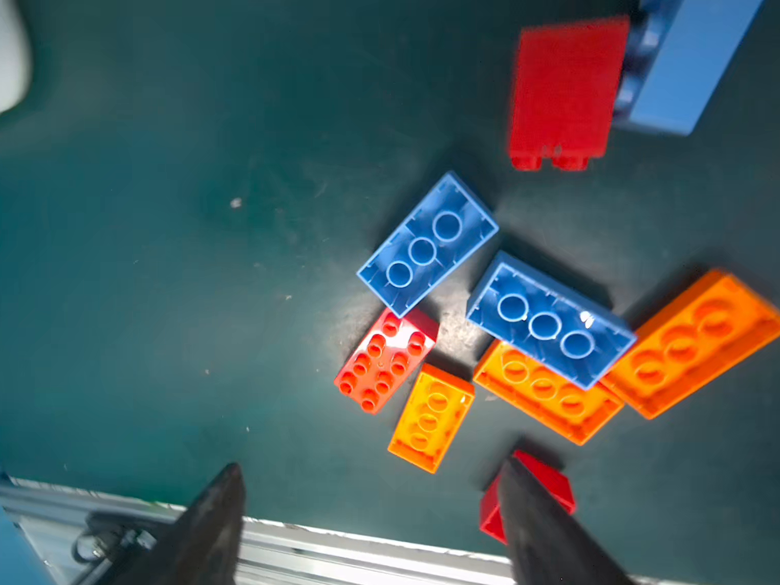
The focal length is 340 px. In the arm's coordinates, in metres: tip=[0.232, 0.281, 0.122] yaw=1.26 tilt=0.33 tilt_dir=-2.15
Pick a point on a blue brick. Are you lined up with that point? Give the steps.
Blue brick: pixel (449, 224)
Where the gripper would land: (419, 331)
Offset right in the picture: about 0.011 m
Offset up in the picture: about 0.052 m
Picture right, in the arm's axes = (cos(yaw), sin(yaw)) = (cos(1.26), sin(1.26)) = (0.306, 0.952)
Picture up, in the arm's axes = (-sin(yaw), cos(yaw)) = (-0.952, 0.306)
Move = offset right * picture right + offset up * picture up = 0.011 * (0.306, 0.952) + 0.052 * (-0.952, 0.306) = (-0.046, 0.026) m
New position = tip + move = (0.232, 0.281) + (-0.046, 0.026) = (0.186, 0.307) m
Distance to move = sqrt((-0.046)^2 + 0.026^2) = 0.053 m
Lined up (within 0.02 m)? 0.053 >= 0.02, so no
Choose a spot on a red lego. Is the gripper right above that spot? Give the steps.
Red lego: pixel (387, 356)
Where the gripper would land: (419, 331)
Offset right in the picture: about -0.015 m
Offset up in the picture: about -0.018 m
Picture right, in the arm's axes = (cos(yaw), sin(yaw)) = (cos(1.26), sin(1.26)) = (0.306, 0.952)
Picture up, in the arm's axes = (-sin(yaw), cos(yaw)) = (-0.952, 0.306)
Move = offset right * picture right + offset up * picture up = -0.015 * (0.306, 0.952) + (-0.018) * (-0.952, 0.306) = (0.013, -0.020) m
New position = tip + move = (0.232, 0.281) + (0.013, -0.020) = (0.245, 0.261) m
Distance to move = sqrt(0.013^2 + (-0.020)^2) = 0.024 m
Lined up (within 0.02 m)? 0.024 >= 0.02, so no
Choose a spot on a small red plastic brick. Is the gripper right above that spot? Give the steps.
Small red plastic brick: pixel (568, 62)
Where the gripper would land: (419, 331)
Offset right in the picture: about 0.045 m
Offset up in the picture: about 0.107 m
Picture right, in the arm's axes = (cos(yaw), sin(yaw)) = (cos(1.26), sin(1.26)) = (0.306, 0.952)
Picture up, in the arm's axes = (-sin(yaw), cos(yaw)) = (-0.952, 0.306)
Move = offset right * picture right + offset up * picture up = 0.045 * (0.306, 0.952) + 0.107 * (-0.952, 0.306) = (-0.088, 0.076) m
New position = tip + move = (0.232, 0.281) + (-0.088, 0.076) = (0.144, 0.357) m
Distance to move = sqrt((-0.088)^2 + 0.076^2) = 0.116 m
Lined up (within 0.02 m)? 0.116 >= 0.02, so no
